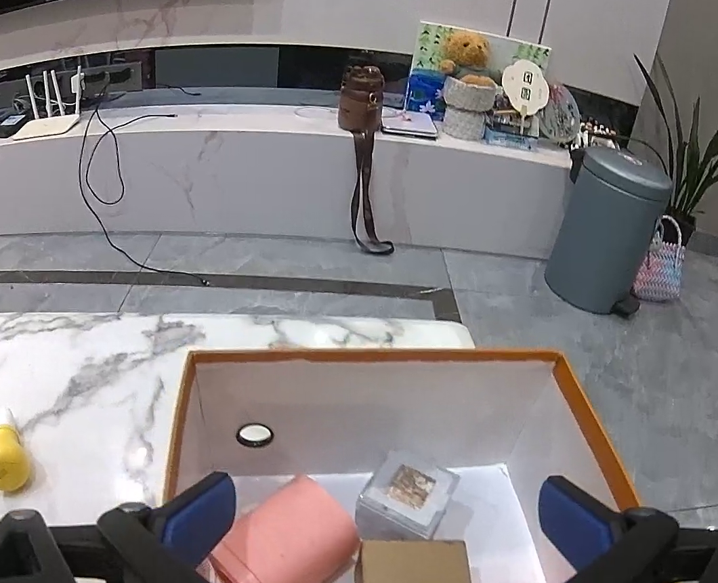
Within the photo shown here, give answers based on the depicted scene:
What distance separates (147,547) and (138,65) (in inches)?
59.73

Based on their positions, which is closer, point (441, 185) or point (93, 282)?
point (93, 282)

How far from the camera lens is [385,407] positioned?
0.277m

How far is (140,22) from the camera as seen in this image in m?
1.195

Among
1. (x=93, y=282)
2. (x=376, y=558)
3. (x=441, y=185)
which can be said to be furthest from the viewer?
(x=441, y=185)

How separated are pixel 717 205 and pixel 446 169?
1149 mm

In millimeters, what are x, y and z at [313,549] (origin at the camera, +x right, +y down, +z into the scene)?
(-24, 126, 227)

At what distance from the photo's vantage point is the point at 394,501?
0.256 m

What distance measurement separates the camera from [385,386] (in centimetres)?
26.7

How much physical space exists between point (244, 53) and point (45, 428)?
4.146 ft

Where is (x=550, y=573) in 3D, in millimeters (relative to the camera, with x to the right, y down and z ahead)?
(115, 168, 256)

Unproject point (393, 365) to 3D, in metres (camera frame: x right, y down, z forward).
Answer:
(0.017, 0.038, 0.258)

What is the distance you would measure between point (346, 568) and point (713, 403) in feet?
3.670

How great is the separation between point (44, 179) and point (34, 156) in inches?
2.99

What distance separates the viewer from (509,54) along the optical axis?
1.250 m

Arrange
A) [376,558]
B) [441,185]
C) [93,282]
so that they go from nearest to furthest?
[376,558], [93,282], [441,185]

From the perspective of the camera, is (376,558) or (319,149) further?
(319,149)

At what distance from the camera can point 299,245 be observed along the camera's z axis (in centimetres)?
130.9

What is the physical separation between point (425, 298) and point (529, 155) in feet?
1.560

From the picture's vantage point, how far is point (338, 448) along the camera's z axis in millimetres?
296

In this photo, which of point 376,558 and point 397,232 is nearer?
point 376,558

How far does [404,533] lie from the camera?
25.1 centimetres

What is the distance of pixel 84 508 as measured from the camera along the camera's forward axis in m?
0.272
